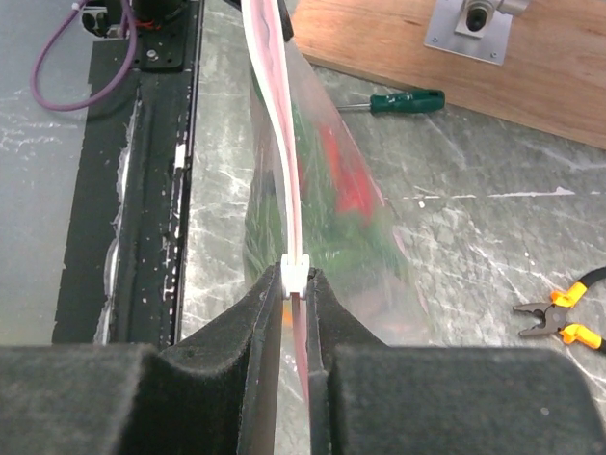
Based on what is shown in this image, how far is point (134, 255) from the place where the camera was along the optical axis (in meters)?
0.44

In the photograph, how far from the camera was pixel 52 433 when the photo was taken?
30 millimetres

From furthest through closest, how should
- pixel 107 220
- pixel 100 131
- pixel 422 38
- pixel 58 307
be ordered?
1. pixel 422 38
2. pixel 100 131
3. pixel 107 220
4. pixel 58 307

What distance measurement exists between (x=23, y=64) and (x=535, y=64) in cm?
63.5

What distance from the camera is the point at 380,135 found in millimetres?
489

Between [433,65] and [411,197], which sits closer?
[411,197]

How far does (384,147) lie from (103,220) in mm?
321

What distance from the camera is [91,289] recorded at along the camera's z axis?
0.42 metres

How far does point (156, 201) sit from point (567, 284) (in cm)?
44.6

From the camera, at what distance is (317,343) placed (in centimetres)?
8.2

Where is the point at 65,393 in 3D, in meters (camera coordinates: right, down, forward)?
(-0.018, 0.013, 0.032)

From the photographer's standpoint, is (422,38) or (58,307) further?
(422,38)

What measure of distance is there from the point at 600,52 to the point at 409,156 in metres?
0.29

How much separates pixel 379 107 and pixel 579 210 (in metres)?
0.25

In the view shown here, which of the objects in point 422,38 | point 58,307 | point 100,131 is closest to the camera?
point 58,307

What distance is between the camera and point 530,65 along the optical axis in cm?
50.8

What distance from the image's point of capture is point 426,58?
0.51 metres

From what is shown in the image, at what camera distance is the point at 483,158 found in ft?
1.57

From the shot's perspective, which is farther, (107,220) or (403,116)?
(403,116)

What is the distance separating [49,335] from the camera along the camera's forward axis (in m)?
0.41

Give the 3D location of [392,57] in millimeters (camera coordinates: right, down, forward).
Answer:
(111, -210, 512)

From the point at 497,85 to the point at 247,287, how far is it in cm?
38.1

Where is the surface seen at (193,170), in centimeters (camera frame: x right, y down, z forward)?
(-12.3, -6.5, 47.3)
